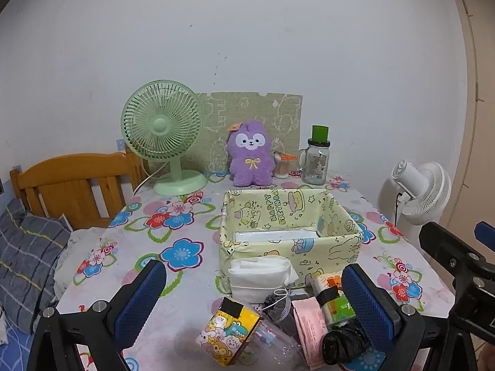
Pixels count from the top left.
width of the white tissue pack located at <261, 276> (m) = 0.081
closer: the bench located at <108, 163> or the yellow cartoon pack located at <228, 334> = yellow cartoon pack
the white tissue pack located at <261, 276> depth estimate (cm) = 22.9
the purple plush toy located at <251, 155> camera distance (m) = 0.617
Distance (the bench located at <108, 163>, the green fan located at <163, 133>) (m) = 0.376
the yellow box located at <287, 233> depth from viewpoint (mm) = 409
